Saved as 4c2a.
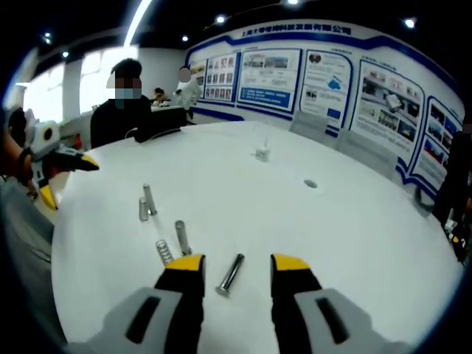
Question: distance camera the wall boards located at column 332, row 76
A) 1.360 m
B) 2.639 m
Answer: A)

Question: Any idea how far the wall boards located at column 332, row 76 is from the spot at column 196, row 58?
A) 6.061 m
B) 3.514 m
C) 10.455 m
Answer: B)

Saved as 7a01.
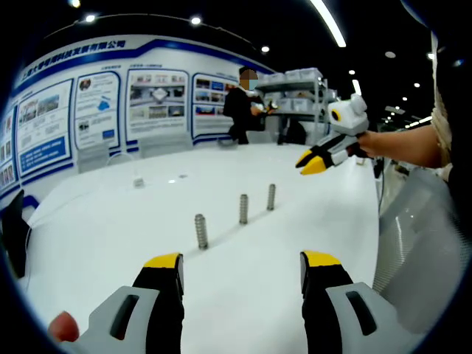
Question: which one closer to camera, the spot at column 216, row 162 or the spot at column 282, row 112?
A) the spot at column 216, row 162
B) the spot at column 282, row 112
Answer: A)

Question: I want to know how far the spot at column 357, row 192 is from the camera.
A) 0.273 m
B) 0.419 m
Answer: B)

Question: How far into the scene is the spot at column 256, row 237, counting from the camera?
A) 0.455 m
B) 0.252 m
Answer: B)

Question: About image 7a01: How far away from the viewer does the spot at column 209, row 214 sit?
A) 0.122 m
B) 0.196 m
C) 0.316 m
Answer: C)

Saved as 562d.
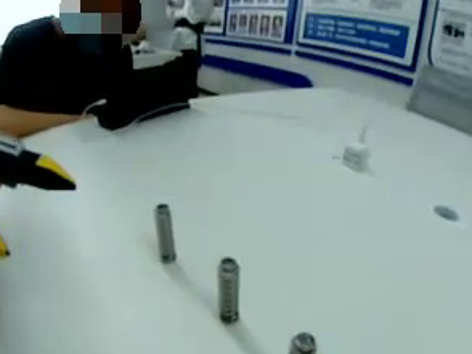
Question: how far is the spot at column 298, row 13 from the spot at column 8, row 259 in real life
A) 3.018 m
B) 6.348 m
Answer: A)

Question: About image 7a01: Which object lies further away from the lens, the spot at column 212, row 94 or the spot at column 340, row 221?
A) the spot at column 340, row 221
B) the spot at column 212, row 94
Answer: B)

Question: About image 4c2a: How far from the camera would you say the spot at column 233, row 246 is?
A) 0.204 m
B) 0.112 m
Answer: A)

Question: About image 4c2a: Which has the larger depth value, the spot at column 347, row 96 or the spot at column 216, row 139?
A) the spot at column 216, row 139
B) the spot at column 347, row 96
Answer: B)

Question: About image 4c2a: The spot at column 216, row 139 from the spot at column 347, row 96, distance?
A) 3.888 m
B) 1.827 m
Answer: B)

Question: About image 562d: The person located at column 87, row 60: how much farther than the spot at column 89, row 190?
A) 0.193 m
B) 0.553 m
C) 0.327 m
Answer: C)

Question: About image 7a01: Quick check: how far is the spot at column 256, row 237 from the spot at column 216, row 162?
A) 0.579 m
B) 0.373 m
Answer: A)

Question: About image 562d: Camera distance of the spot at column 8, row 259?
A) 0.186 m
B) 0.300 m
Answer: B)

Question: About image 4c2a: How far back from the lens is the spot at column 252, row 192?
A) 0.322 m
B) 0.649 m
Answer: A)

